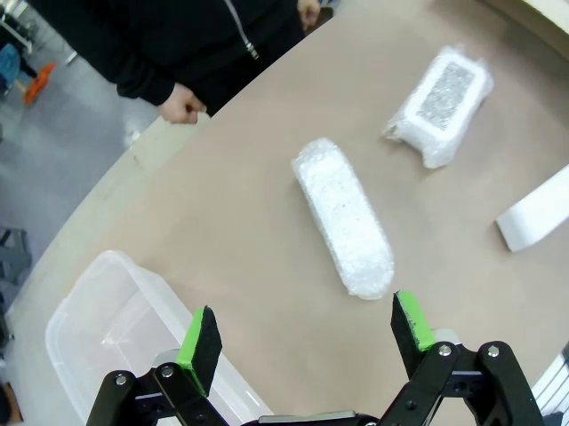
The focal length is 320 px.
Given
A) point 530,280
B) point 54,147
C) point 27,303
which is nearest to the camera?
point 530,280

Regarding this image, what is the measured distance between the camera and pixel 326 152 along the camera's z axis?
0.332m

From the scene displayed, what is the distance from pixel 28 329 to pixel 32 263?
467 millimetres

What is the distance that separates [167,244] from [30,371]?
216.4 centimetres

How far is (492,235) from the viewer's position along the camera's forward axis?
0.337 metres

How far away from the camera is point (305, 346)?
1.191 feet

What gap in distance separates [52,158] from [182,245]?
6.958 ft

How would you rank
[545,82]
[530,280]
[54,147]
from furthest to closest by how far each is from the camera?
[54,147] → [545,82] → [530,280]

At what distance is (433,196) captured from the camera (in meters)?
0.367

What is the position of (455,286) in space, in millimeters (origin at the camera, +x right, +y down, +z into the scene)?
(203, 82, 336)

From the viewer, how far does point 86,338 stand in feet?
1.310

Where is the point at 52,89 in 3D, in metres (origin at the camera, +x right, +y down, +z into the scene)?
(-1.984, -1.097, 2.088)

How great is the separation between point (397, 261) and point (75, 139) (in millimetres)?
2212

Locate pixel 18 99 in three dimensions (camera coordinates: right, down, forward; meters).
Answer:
(-2.654, -1.174, 2.258)

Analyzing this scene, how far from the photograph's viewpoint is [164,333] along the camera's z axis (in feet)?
1.355

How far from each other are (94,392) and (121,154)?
5.264ft

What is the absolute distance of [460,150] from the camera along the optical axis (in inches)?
14.60

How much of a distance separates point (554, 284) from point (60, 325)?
25.95 inches

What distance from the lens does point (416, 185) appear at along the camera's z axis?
1.233ft

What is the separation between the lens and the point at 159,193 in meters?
0.464

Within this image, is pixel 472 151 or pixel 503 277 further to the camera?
pixel 472 151

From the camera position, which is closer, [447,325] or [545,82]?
[447,325]
